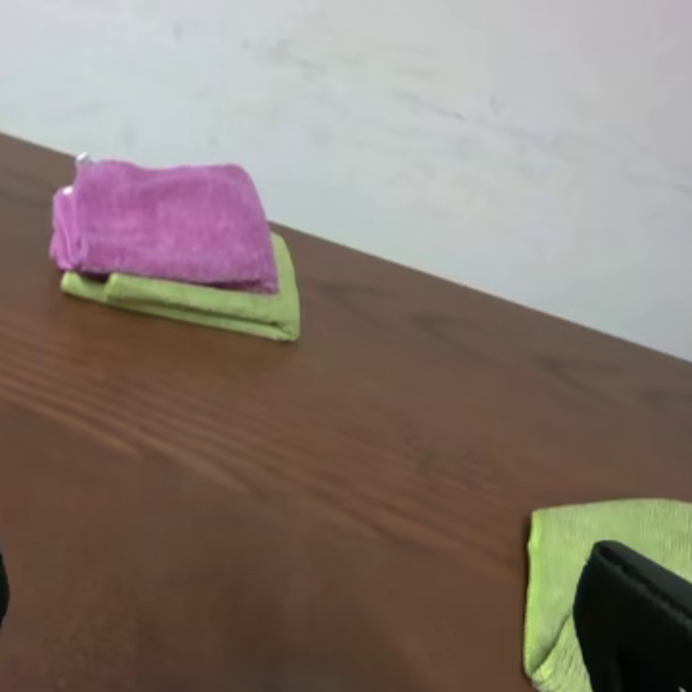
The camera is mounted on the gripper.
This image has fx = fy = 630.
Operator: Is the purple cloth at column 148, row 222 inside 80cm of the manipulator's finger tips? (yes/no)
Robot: Yes
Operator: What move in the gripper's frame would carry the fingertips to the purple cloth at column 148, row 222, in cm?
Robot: Left by 9.8cm / down by 4.2cm / forward by 36.3cm
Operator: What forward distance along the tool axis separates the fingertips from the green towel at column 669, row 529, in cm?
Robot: 22.3cm
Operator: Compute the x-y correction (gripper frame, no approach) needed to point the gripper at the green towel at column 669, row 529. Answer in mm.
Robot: Right by 236mm / down by 196mm
